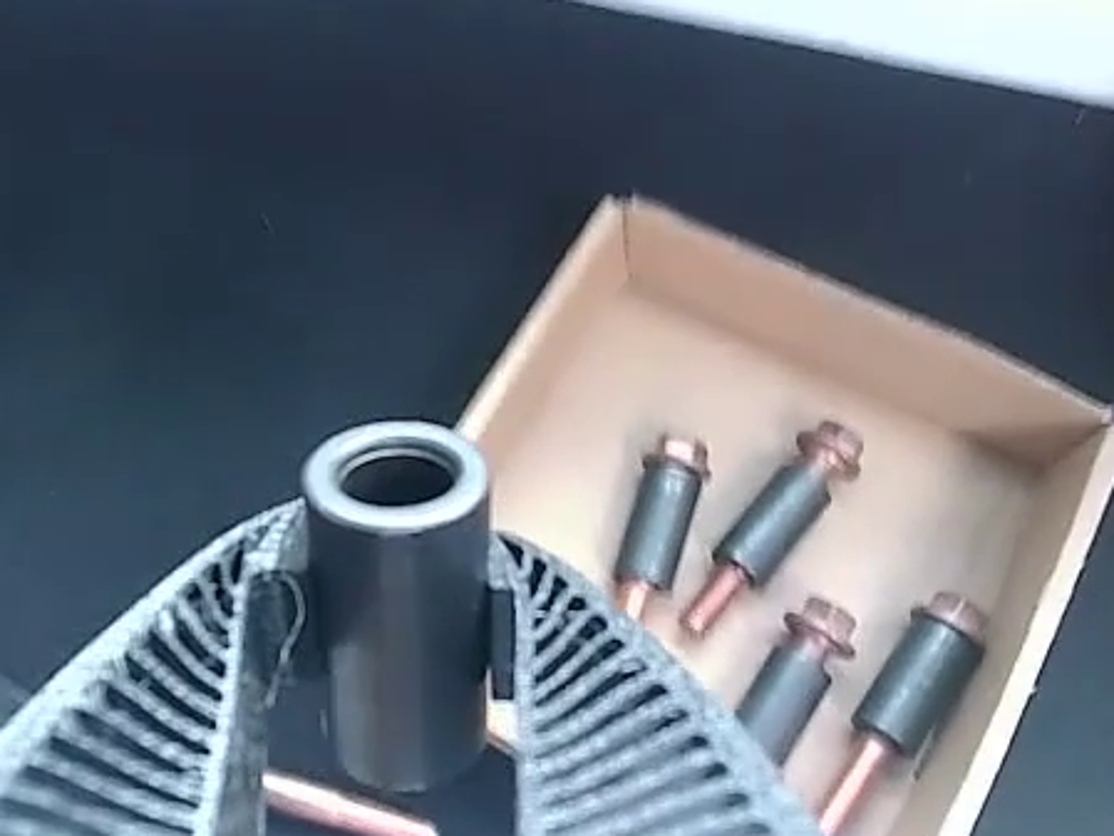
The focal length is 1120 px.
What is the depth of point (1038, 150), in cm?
37.2
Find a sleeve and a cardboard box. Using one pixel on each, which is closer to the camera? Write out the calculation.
Sleeve: at (398, 601), depth: about 11.7 cm
Cardboard box: at (1060, 447), depth: about 31.1 cm
Compare the depths: 11.7 < 31.1
Closer: sleeve
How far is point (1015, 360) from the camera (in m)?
0.345
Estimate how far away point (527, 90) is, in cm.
40.5
